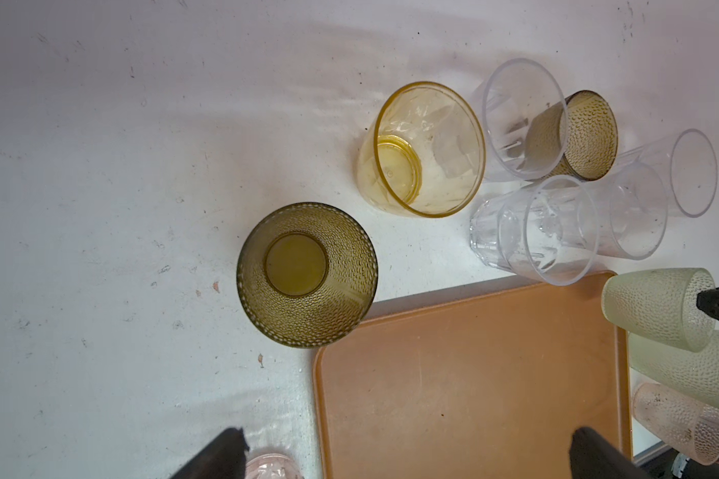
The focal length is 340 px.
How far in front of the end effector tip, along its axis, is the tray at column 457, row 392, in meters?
about 0.186 m
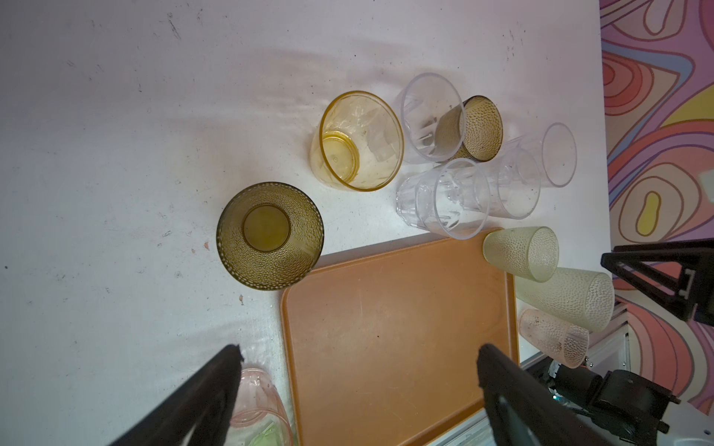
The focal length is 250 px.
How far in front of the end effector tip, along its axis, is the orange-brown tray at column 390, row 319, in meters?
about 0.183 m
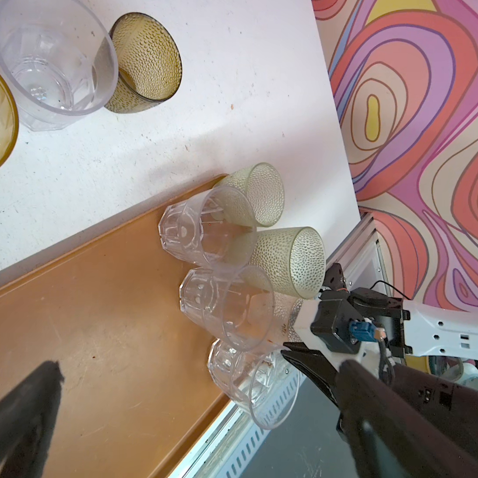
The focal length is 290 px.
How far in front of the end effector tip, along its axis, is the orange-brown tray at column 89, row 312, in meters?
about 0.163 m
